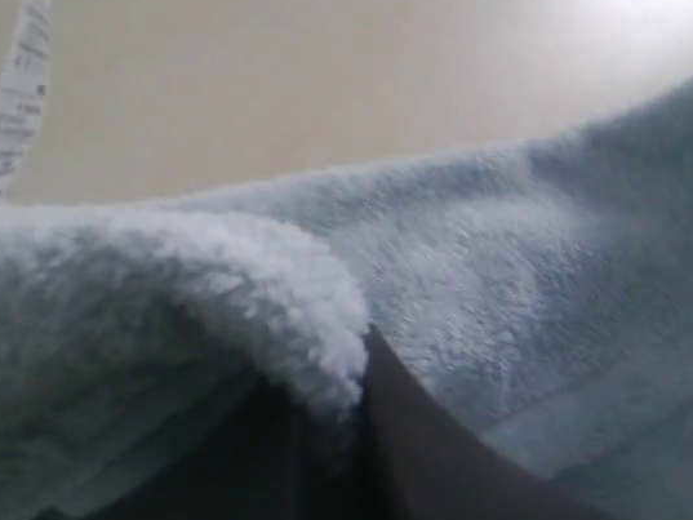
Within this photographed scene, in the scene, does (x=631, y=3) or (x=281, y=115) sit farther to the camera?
(x=631, y=3)

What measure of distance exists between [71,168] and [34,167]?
1.2 cm

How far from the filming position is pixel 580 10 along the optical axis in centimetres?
31.8

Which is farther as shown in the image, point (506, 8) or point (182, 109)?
point (506, 8)

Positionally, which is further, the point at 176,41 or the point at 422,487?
the point at 176,41

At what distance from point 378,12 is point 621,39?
4.82 inches

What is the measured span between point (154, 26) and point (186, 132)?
5.9 centimetres

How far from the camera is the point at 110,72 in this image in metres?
0.249

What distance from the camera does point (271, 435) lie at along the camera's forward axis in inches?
3.07

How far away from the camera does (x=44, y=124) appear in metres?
0.232

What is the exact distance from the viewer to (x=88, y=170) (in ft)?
0.739

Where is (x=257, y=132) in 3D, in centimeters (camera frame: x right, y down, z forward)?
(-3.5, -5.0, 24.6)

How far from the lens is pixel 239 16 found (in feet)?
0.906

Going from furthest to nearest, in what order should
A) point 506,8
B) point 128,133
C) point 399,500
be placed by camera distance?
point 506,8 > point 128,133 > point 399,500

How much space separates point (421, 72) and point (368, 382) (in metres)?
0.210

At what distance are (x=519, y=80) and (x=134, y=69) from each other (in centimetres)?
16.6

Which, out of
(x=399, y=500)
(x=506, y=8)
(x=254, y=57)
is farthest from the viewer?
(x=506, y=8)

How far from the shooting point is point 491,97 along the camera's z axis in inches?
10.91

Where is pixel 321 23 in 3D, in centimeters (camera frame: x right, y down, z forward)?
(-1.1, -10.6, 28.2)

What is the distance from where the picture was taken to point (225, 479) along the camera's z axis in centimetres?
6.7

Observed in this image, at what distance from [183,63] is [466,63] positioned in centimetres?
12.4

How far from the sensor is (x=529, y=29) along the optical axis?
0.304 metres

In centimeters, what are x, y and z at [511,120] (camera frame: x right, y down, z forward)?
(7.1, -6.0, 27.3)
